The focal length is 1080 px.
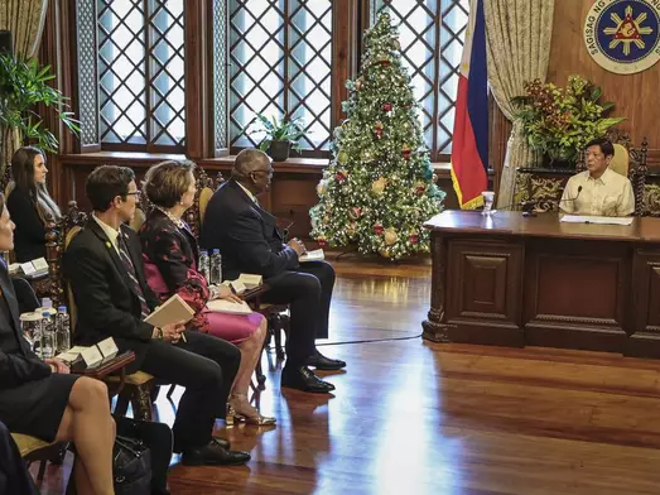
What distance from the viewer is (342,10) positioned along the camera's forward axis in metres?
10.2

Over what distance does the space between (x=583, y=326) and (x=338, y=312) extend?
179 cm

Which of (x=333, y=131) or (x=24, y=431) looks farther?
(x=333, y=131)

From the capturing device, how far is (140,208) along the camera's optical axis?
19.4ft

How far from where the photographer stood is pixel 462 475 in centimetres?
458

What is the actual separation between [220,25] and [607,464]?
23.6ft

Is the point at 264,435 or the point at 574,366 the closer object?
the point at 264,435

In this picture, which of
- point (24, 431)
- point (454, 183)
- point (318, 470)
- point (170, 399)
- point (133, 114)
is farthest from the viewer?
point (133, 114)

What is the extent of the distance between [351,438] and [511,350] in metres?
1.90

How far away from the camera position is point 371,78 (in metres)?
9.48

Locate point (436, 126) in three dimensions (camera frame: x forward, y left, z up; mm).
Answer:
(10407, -1019, 1159)

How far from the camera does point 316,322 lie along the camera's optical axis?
19.5ft

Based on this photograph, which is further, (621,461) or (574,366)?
(574,366)

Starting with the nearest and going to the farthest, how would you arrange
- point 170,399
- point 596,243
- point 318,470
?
point 318,470
point 170,399
point 596,243

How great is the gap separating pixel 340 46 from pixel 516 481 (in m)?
6.49

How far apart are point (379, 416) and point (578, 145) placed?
170 inches

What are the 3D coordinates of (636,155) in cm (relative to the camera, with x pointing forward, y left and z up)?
(851, -241, 72)

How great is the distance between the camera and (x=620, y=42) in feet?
30.2

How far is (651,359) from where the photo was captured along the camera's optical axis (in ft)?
21.1

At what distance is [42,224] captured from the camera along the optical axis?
20.4 ft

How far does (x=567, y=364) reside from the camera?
249 inches

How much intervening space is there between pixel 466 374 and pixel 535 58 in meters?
4.14

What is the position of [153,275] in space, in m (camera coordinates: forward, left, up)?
(4.82, 0.79, -0.13)
